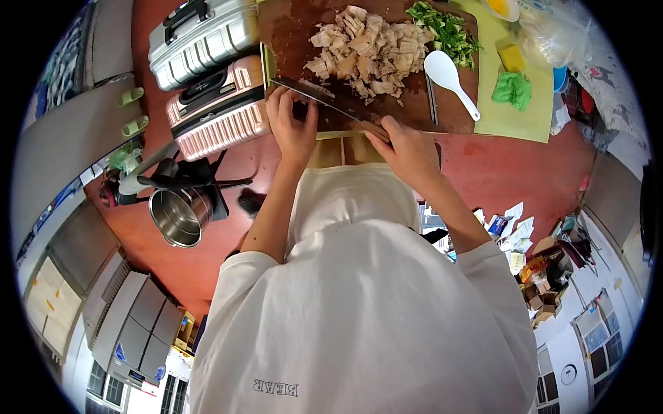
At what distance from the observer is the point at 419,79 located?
33.1cm

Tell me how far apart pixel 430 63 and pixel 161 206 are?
1.251m

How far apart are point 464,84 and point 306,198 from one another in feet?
1.376

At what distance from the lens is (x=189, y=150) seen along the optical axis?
1.867 ft

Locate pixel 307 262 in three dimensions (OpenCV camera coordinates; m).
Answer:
(-0.031, 0.058, 0.247)

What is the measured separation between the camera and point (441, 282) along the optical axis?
0.690ft

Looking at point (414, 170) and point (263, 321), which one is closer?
point (263, 321)

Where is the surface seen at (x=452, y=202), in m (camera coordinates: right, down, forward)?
(0.176, -0.016, 0.280)

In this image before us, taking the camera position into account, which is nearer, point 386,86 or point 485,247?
point 485,247

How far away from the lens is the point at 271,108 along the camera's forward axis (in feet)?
0.997

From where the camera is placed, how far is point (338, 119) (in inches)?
15.26

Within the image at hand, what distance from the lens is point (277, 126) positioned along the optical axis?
1.024 feet

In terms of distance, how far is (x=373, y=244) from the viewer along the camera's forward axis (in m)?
0.271

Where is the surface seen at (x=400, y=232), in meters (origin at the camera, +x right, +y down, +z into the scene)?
(0.091, 0.026, 0.278)

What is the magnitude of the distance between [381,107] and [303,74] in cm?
16.2

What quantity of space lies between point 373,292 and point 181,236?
3.504 ft

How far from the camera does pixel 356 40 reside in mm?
257

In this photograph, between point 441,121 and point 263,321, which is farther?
point 441,121

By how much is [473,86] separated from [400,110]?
0.190 metres

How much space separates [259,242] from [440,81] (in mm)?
449

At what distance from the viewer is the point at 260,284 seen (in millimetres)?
259
